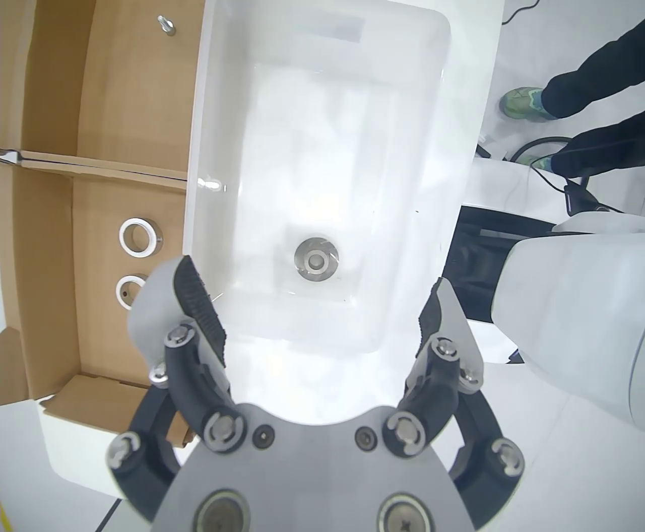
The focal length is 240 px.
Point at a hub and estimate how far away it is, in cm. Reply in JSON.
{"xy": [316, 259], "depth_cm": 29.3}
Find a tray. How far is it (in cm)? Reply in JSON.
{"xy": [197, 151], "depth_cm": 20.1}
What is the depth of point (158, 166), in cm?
28.8
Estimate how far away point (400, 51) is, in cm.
21.6
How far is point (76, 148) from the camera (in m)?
0.283
